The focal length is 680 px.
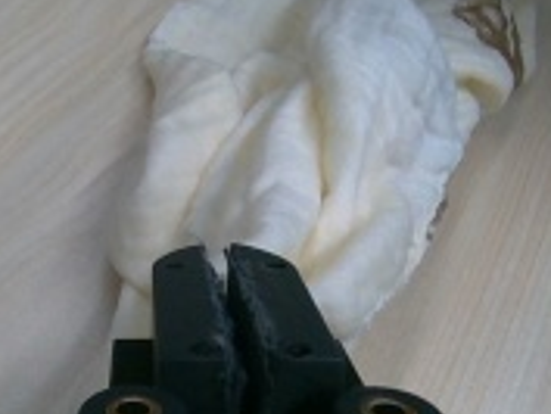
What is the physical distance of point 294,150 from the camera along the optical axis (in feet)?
0.458

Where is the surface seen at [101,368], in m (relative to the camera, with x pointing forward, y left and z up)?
(0.151, 0.040, -0.038)

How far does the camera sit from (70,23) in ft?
0.717

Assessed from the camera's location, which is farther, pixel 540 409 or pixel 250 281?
pixel 540 409

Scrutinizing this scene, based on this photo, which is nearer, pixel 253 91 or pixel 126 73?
pixel 253 91

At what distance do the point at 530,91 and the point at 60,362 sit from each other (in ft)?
0.616

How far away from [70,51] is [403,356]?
13.5cm

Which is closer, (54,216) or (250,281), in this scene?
(250,281)

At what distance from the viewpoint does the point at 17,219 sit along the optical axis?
16.9 centimetres

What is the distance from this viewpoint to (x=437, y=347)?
180 mm

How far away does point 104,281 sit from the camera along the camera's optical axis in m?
0.165

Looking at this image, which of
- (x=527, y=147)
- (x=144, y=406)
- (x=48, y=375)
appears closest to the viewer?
(x=144, y=406)

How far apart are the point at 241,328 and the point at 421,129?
0.084 m

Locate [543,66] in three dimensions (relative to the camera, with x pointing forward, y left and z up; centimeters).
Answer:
(26.6, -9.4, 4.9)

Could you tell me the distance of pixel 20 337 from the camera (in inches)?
5.89

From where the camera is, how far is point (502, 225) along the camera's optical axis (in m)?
0.212

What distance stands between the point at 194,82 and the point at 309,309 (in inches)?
3.93

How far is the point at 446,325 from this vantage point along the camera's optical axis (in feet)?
0.607

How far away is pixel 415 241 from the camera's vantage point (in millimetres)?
144

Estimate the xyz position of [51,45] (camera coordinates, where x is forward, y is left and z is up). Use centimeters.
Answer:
(21.0, 7.1, 5.2)

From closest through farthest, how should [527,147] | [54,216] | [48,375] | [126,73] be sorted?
[48,375] < [54,216] < [126,73] < [527,147]

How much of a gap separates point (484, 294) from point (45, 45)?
150 millimetres

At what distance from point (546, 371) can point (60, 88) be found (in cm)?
15.6
